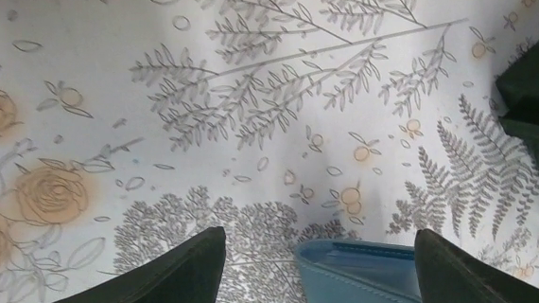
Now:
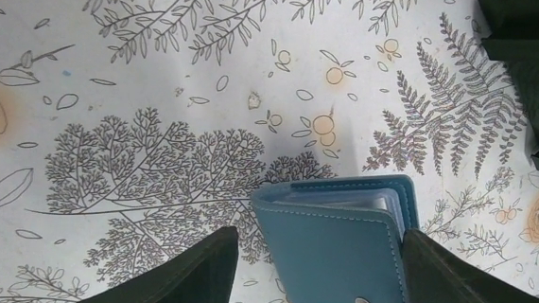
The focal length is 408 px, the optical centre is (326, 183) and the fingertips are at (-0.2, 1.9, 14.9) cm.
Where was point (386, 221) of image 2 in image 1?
[413, 296]
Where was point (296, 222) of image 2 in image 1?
[328, 281]
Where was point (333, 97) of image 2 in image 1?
[359, 171]
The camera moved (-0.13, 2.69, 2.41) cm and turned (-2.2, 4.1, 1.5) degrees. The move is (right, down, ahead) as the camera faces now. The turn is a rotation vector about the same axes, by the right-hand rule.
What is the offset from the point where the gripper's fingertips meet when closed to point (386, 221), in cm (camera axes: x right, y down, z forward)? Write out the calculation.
In image 1: (413, 296)
Lens distortion: small
With the camera's turn undone = (413, 296) rotated by (2.2, -4.1, -1.5) degrees = (385, 276)
Parallax in y = 276 − 221 = 55 px
Pixels from centre = 276 − 183 = 93 px
Depth = (focal length × move down − pixels from centre × move ahead) / parallax = (408 × 2.69 − 93 × 2.41) / 55 = (1097.52 − 224.13) / 55 = 873.39 / 55 = 15.9 cm
Right of the camera = (x − centre x) × depth / focal length = (386 − 326) × 15.9 / 408 = 2.3 cm
Down from the camera = (y − centre y) × depth / focal length = (221 − 183) × 15.9 / 408 = 1.5 cm
From the fingertips = (right, down, depth) − fingertips = (2.3, 1.5, 15.9) − (-0.2, 1.9, 14.9) = (2.5, -0.4, 1.0) cm
Is that point where the fingertips would close? maybe
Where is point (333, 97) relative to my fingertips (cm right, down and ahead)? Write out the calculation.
In image 1: (359, 171)
Lens distortion: small
With the camera's turn undone = (359, 171) rotated by (2.2, -4.1, -1.5) degrees = (329, 155)
Parallax in y = 155 − 97 = 58 px
Pixels from centre = 155 − 183 = -28 px
Depth = (focal length × move down − pixels from centre × move ahead) / parallax = (408 × 2.69 − (-28) × 2.41) / 58 = (1097.52 − (-67.48)) / 58 = 1165 / 58 = 20.1 cm
Right of the camera = (x − centre x) × depth / focal length = (333 − 326) × 20.1 / 408 = 0.3 cm
Down from the camera = (y − centre y) × depth / focal length = (97 − 183) × 20.1 / 408 = -4.2 cm
From the fingertips = (right, down, depth) − fingertips = (0.3, -4.2, 20.1) − (-0.2, 1.9, 14.9) = (0.5, -6.1, 5.2) cm
Is that point where the fingertips would close? no
